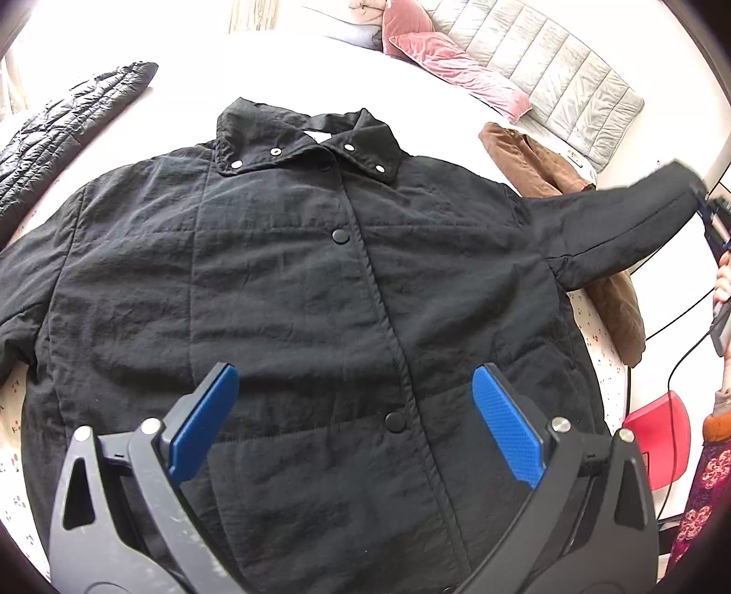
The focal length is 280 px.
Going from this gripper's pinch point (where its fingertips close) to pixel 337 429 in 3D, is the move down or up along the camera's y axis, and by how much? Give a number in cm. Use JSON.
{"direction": "down", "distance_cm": 5.8}

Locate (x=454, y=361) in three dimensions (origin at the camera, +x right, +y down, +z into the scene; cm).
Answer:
(8.2, 6.1, 21.9)

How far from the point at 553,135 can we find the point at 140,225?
1615mm

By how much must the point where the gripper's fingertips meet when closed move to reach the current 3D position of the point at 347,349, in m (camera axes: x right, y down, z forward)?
(-0.005, 0.009, 0.067)

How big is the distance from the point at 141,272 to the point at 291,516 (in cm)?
20.7

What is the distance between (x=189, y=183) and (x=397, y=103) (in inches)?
21.32

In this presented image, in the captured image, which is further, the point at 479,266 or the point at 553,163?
the point at 553,163

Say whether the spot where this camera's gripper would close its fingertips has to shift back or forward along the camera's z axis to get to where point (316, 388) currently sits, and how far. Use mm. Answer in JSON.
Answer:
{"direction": "forward", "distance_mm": 47}

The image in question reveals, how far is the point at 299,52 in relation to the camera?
0.703 metres

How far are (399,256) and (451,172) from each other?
0.638ft

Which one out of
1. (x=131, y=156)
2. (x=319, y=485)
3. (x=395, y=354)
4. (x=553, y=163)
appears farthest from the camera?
(x=553, y=163)

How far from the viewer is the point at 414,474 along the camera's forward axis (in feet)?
0.535

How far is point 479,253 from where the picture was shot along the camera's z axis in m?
0.289

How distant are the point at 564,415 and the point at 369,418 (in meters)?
0.207

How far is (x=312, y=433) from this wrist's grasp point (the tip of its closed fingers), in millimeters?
73

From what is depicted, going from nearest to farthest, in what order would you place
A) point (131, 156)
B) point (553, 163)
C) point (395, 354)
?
point (395, 354) → point (131, 156) → point (553, 163)

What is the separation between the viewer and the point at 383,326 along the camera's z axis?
0.708 feet

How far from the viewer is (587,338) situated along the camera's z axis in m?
0.317

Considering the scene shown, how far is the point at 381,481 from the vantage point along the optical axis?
6.17 inches

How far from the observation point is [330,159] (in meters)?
0.296

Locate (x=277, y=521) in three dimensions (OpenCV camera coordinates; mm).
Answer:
(-48, 144, 124)

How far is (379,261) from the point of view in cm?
25.3

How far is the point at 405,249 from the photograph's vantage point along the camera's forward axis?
0.269m

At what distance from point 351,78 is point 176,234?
2.216 ft

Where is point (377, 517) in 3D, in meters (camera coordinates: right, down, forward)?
(0.014, 0.152, 0.141)

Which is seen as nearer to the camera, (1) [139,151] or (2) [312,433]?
(2) [312,433]

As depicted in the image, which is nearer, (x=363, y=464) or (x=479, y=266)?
(x=363, y=464)
